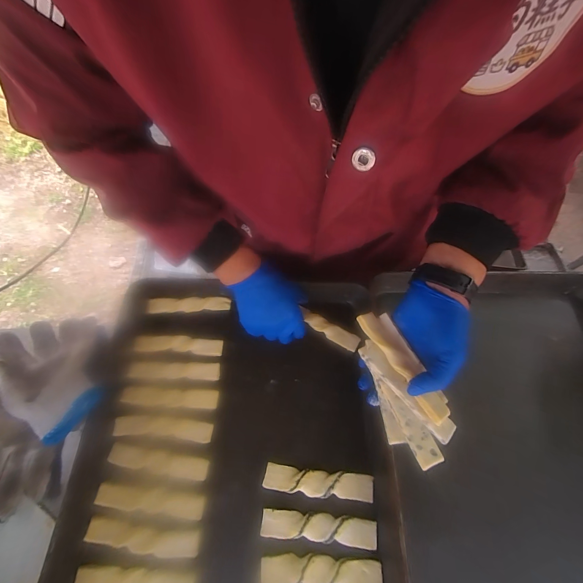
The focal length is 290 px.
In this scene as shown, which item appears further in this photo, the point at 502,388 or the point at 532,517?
the point at 502,388

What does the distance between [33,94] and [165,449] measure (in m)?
0.423

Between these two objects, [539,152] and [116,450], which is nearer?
[539,152]

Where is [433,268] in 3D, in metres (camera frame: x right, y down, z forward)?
(0.154, -0.026, 0.312)

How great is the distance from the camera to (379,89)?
0.463 ft

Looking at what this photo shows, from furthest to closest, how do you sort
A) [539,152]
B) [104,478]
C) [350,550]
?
[104,478]
[350,550]
[539,152]

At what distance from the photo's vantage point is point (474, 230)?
298mm

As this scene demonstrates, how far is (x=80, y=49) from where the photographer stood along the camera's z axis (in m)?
0.209

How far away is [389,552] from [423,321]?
0.911 feet

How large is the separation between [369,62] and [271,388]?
15.89 inches

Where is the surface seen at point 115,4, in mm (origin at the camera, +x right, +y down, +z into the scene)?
(-98, -160, 160)

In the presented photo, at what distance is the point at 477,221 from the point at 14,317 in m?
2.594

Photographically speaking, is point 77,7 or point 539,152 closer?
point 77,7

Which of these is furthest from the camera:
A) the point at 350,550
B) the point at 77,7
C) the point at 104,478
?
the point at 104,478

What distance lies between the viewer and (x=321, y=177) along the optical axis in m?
0.225

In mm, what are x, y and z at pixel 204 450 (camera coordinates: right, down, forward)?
(-122, 224, 404)

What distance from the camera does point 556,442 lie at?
40.6 cm

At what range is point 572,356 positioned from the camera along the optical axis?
17.71 inches

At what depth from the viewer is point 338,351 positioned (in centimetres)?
45.7

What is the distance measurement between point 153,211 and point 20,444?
0.370 meters

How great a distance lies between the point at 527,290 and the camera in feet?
1.674

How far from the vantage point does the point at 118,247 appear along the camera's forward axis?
223.3 cm

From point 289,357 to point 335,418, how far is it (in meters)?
0.112
